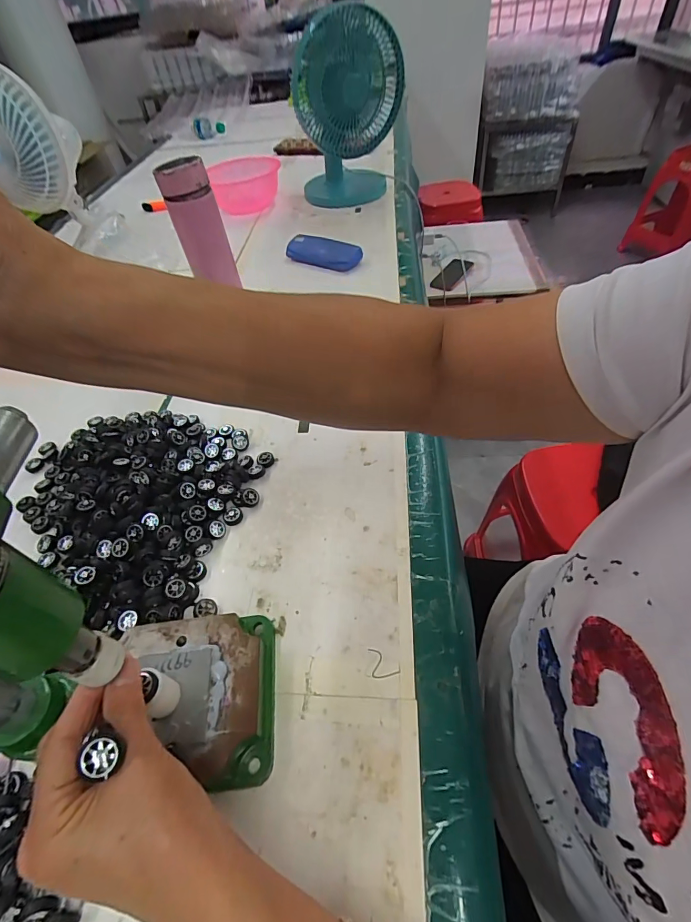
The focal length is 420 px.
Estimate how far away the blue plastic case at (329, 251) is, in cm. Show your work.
Endpoints: (287, 245), (361, 260)
Physical span ≈ 14.2 cm
Span in the image = √((361 - 287)² + (260 - 245)²) = 76 px
Depth = focal length × physical span / span in the image = 420 × 14.2 / 76 = 78.5 cm
